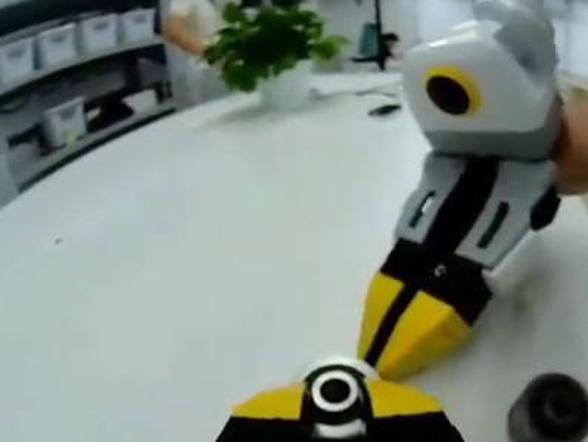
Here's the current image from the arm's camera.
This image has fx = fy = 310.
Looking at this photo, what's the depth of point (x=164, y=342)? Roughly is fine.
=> 0.17 meters
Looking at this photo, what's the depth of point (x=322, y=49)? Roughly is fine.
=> 0.70 meters
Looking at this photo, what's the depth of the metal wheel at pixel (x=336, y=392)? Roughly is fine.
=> 0.12 meters
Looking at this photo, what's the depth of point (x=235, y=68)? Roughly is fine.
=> 0.70 meters
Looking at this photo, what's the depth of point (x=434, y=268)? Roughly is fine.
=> 0.14 meters
